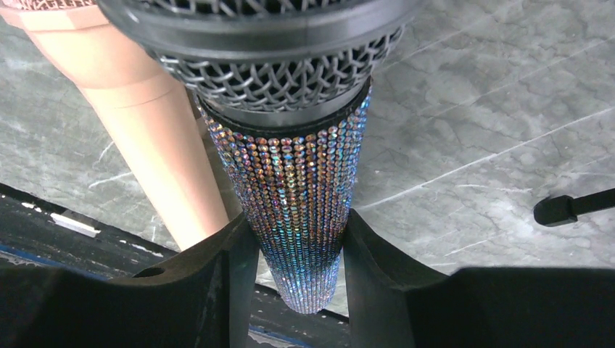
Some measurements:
Do you know how far the fingertips are from the glitter-covered microphone (mm)? Reply in plain English.
Answer: Straight-line range from the fingertips to the glitter-covered microphone: 108 mm.
